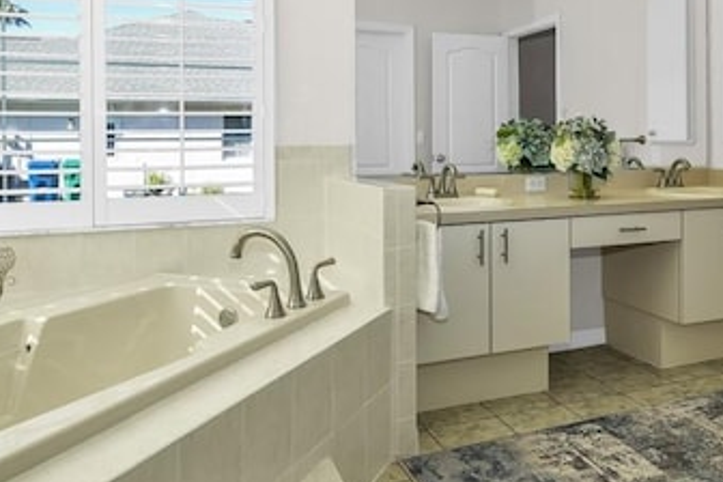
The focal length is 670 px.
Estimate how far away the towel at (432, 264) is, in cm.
241.6
